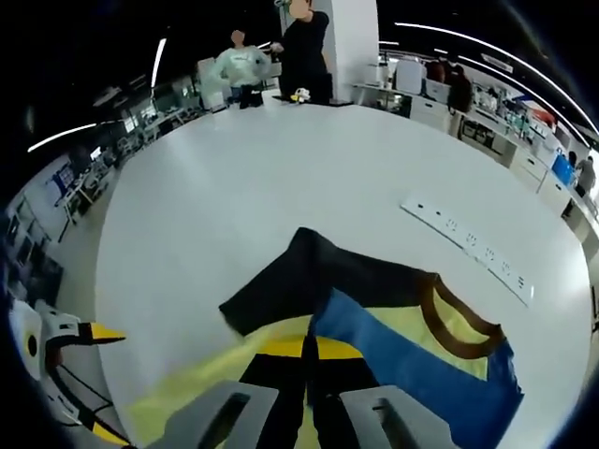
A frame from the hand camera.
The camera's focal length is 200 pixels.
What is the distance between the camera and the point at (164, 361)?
15.9 centimeters
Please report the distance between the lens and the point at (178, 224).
31.2 centimeters
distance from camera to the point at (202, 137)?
67.6 centimeters
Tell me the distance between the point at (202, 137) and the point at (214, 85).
481.9 centimeters
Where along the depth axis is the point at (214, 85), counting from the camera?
342.1 centimeters
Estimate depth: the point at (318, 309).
19.7 centimeters
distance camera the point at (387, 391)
4.9 centimeters
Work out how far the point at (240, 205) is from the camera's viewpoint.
32.5 centimeters
